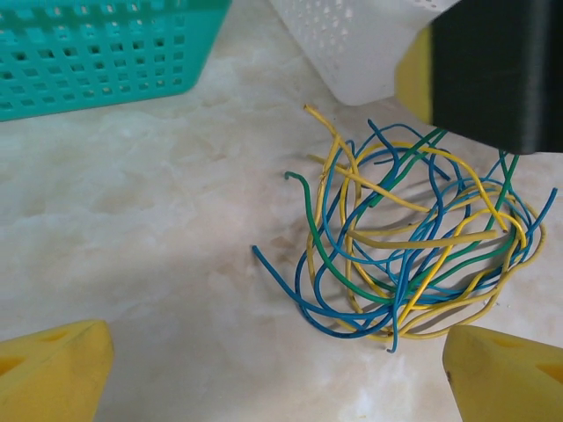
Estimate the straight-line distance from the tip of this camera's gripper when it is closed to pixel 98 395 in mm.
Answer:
49

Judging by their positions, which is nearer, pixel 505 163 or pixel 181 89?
pixel 181 89

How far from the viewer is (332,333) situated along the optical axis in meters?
0.190

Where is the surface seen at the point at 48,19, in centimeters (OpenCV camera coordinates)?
(-9.5, -8.1, 14.3)

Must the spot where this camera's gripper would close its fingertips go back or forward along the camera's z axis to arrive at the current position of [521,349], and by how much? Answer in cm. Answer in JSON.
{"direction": "back", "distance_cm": 1.9}

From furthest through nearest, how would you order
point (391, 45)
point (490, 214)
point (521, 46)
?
point (490, 214), point (391, 45), point (521, 46)

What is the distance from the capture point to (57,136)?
210 mm

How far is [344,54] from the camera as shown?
222 millimetres

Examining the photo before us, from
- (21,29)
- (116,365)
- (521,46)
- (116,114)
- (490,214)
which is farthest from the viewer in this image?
(490,214)

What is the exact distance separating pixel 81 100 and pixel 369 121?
197 millimetres

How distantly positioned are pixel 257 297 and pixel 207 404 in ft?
0.191

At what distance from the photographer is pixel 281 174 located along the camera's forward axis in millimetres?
232

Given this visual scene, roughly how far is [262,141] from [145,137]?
0.253ft

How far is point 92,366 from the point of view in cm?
8.7

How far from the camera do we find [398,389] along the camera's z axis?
188 millimetres

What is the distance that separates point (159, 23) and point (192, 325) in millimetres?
152

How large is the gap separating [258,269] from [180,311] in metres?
0.048

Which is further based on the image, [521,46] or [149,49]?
[149,49]

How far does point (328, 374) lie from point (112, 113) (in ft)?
0.680

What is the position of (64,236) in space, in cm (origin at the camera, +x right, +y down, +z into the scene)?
(-11.5, 1.2, 18.6)

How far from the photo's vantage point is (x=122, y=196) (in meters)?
0.202

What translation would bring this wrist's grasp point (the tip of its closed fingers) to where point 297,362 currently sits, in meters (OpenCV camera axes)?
(0.011, 0.045, 0.090)

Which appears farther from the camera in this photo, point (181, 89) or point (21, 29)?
point (181, 89)

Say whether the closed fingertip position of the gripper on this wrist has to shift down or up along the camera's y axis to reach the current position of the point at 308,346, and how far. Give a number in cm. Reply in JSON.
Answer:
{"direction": "down", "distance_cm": 3.8}

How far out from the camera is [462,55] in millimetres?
116

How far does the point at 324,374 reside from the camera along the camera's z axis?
18.4cm

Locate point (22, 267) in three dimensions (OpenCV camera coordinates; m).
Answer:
(-0.130, 0.028, 0.175)
